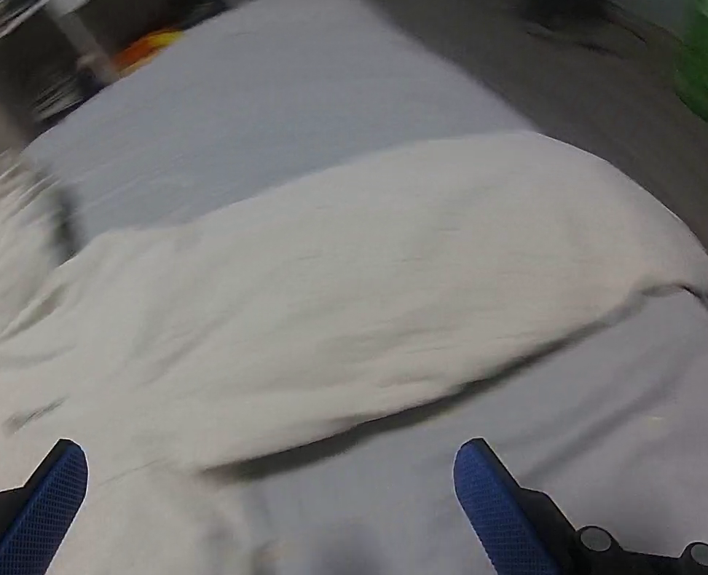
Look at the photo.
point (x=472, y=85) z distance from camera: 402 millimetres
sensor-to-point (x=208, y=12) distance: 1433 millimetres
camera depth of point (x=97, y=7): 1283 millimetres
